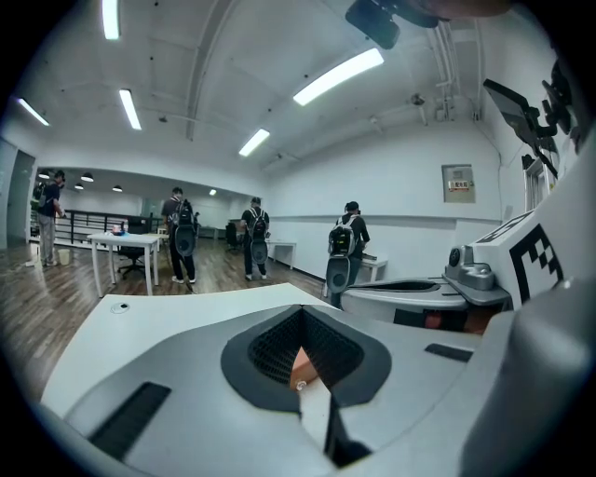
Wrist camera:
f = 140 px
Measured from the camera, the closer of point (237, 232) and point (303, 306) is point (303, 306).
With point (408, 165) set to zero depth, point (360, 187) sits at 2 feet.
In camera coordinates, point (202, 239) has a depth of 15 feet.
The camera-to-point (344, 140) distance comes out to 8 feet.
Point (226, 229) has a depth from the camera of 16 feet.
